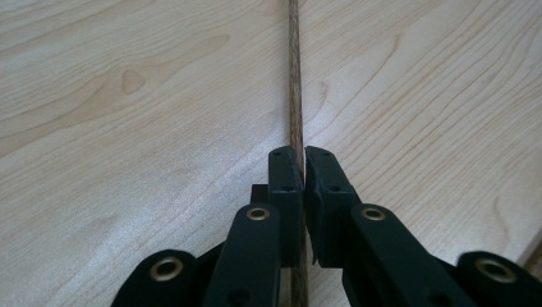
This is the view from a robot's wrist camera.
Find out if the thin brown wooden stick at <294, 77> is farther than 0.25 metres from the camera No
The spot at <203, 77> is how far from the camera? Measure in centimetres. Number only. 14.2
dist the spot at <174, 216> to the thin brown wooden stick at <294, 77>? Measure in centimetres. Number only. 9.0
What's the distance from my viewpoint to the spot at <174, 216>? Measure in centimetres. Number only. 11.0
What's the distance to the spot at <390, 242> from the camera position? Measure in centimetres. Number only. 6.2
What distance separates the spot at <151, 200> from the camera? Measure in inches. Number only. 4.4
